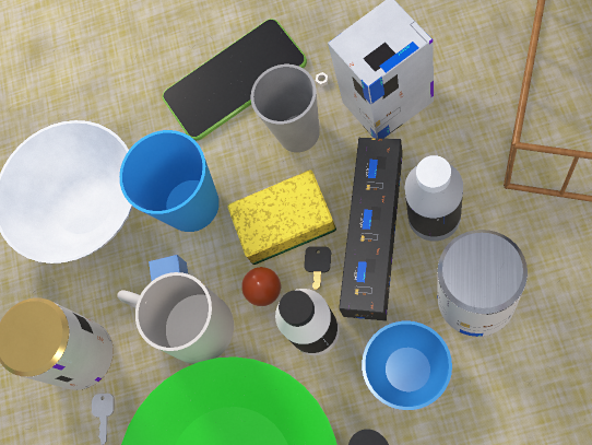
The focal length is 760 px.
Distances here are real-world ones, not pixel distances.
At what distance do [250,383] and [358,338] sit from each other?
11.6 cm

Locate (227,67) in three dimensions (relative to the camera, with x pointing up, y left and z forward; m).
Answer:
(0.176, 0.078, 0.868)

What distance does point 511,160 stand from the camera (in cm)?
70.5

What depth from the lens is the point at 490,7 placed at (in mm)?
842

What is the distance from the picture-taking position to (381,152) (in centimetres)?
76.8

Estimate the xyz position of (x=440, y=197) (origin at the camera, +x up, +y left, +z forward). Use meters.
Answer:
(0.022, -0.129, 0.679)

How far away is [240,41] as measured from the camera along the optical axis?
877 millimetres

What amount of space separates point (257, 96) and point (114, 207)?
8.25 inches

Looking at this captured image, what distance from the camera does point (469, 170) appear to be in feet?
2.576

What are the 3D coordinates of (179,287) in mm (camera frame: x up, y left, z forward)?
(-64, 116, 755)

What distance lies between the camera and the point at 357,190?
759 mm

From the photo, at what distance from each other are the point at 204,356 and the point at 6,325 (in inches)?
7.45

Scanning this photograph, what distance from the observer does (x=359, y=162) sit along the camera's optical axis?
769 millimetres

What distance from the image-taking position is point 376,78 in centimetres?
70.3

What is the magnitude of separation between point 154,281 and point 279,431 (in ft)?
0.618

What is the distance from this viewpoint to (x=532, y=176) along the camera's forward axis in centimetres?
77.1
